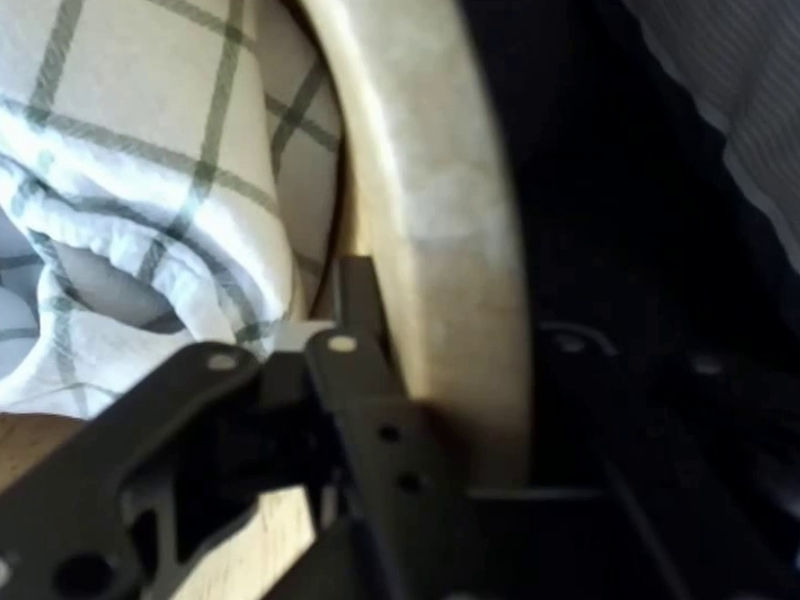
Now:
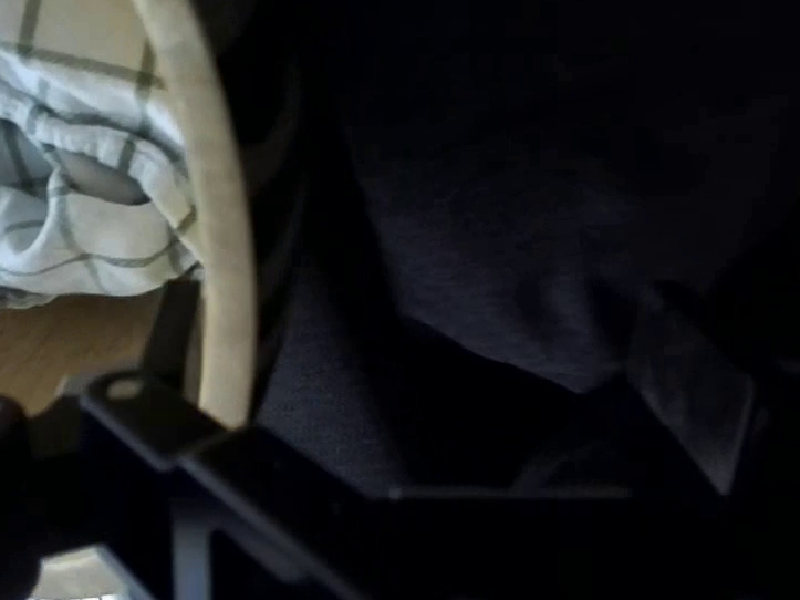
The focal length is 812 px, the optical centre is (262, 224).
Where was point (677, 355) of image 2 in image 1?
on the gripper
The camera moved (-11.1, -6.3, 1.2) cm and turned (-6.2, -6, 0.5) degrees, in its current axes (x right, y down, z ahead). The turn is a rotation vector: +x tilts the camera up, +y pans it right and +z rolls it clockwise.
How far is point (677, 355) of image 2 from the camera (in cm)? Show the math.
Same point in image 1: it moves with the camera, so can't triangulate
Depth ≈ 14.3 cm
